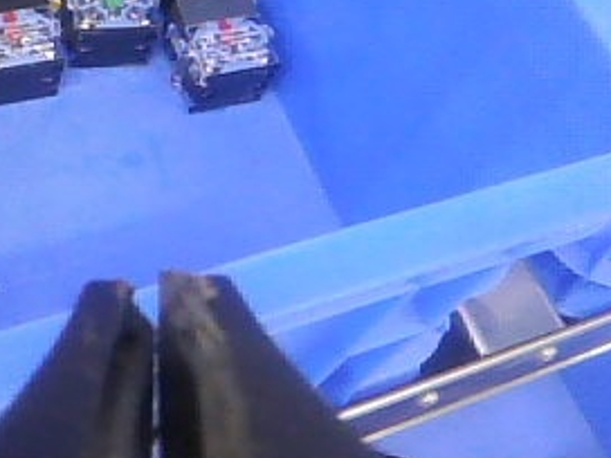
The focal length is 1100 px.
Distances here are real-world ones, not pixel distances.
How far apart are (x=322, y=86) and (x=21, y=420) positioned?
341 mm

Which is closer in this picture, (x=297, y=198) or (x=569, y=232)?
(x=569, y=232)

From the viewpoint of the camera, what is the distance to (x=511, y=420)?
1.099m

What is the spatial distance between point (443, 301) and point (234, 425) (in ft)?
0.758

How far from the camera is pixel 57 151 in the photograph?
412 millimetres

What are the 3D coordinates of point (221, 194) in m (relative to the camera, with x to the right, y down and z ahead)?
(-0.032, -0.013, 0.427)

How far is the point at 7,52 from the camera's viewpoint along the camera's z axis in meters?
0.394

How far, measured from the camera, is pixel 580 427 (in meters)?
1.117

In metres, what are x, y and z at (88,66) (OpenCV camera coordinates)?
(-0.086, -0.065, 0.431)

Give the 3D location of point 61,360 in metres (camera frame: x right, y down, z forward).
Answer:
(-0.023, 0.013, 0.106)

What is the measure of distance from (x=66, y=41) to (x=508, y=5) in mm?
184

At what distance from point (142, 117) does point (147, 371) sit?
319 millimetres

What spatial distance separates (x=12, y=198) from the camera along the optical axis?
0.398m

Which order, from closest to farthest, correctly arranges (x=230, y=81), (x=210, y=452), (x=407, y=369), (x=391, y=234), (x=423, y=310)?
1. (x=210, y=452)
2. (x=391, y=234)
3. (x=423, y=310)
4. (x=407, y=369)
5. (x=230, y=81)

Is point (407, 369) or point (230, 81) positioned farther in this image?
point (230, 81)

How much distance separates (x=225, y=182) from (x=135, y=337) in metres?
0.314

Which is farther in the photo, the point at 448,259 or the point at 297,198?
the point at 297,198

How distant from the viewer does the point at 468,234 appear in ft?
0.848

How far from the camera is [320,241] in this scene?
9.65 inches

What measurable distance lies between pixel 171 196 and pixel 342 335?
13.3 cm

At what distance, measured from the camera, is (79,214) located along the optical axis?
1.325 ft

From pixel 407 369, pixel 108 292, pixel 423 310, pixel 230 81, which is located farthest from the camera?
pixel 230 81

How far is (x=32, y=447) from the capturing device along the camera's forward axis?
87 millimetres
